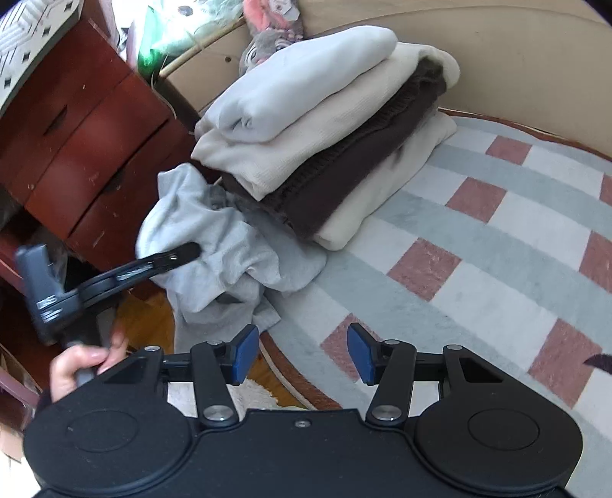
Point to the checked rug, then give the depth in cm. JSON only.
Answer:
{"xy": [497, 245], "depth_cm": 27.6}

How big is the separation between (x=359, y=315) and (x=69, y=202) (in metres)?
0.605

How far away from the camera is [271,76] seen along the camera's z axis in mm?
291

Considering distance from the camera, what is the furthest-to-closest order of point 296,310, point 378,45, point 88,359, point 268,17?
1. point 268,17
2. point 296,310
3. point 378,45
4. point 88,359

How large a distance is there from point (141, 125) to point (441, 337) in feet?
2.068

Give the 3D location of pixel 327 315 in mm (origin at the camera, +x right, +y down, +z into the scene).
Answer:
(37, 75, 359)

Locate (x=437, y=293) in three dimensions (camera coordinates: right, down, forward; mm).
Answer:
(159, 41, 292)

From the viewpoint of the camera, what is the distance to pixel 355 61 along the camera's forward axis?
0.263 m

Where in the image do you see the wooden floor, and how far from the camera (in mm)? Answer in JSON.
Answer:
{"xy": [145, 318], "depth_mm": 633}

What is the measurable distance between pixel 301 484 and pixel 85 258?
26.80 inches

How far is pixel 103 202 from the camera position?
48.4cm

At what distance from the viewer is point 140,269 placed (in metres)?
0.211

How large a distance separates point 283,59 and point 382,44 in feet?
0.544

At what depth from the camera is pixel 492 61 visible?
0.290 metres

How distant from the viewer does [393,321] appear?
12.00 inches

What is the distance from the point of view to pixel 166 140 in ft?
1.660

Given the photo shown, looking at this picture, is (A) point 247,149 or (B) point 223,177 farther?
(B) point 223,177

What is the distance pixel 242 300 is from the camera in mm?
365

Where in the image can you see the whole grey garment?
[229,252]

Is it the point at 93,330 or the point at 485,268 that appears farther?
the point at 485,268
